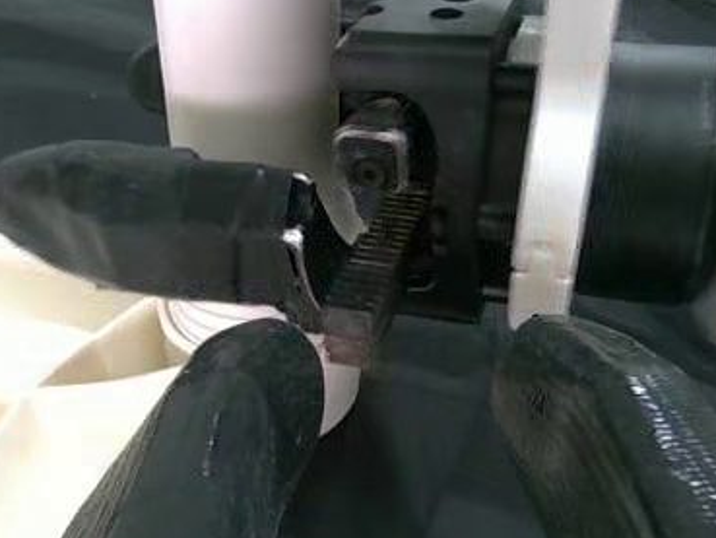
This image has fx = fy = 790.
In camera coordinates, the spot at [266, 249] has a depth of 5 in.
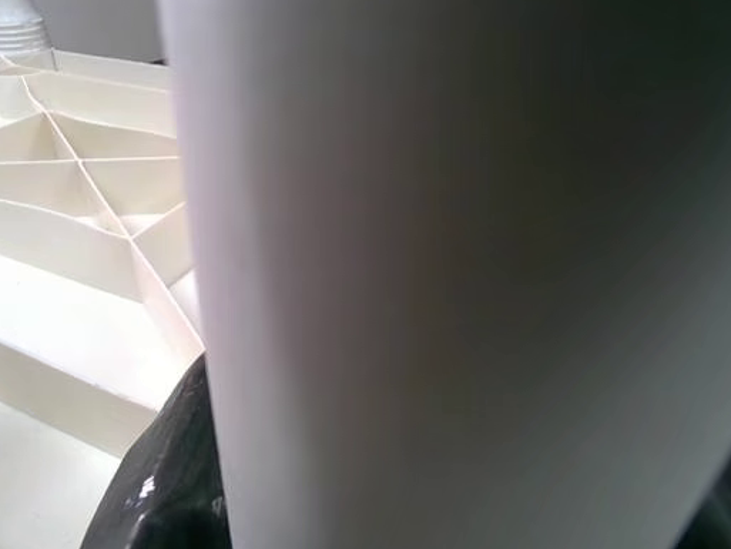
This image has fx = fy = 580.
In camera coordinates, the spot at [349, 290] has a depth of 2 in.
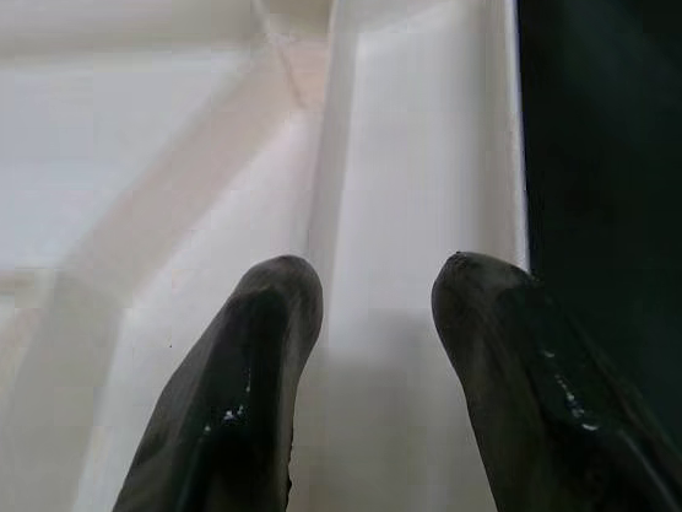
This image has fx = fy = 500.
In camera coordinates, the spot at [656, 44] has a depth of 9 in.
